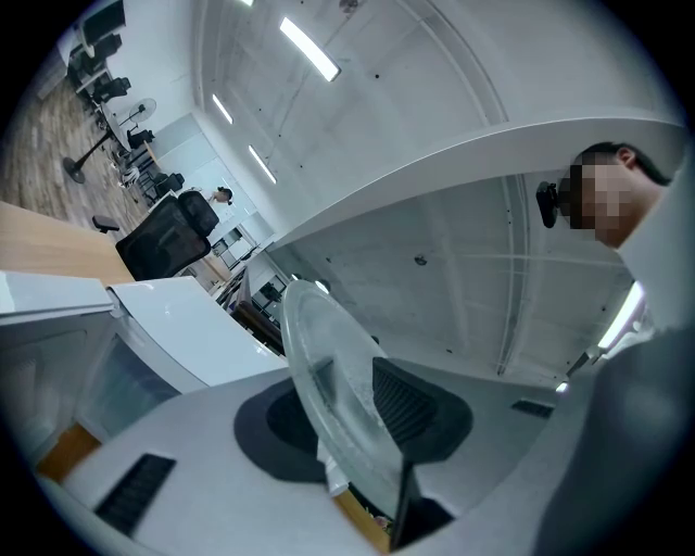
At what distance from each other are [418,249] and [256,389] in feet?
8.153

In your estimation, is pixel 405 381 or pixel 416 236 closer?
pixel 405 381

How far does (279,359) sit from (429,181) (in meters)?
1.131

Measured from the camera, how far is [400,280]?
2.911m

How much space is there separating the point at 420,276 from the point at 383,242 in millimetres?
822

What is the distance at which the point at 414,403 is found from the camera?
62 millimetres

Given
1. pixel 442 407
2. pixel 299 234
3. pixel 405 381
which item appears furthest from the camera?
pixel 299 234

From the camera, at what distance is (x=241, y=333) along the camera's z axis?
1.061 ft

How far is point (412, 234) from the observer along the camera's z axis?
2.164 m

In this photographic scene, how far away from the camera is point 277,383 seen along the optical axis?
0.063 m

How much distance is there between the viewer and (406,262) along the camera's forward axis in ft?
8.408

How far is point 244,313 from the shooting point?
1.942 feet

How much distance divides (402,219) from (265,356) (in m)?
2.234

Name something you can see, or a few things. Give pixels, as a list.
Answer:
- plate (319, 369)

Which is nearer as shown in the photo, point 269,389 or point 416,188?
point 269,389

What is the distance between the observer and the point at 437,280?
7.887ft

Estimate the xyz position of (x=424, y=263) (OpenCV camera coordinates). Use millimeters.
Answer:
(1132, -231, 2326)

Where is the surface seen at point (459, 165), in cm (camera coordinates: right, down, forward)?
(57.8, -58.8, 65.6)
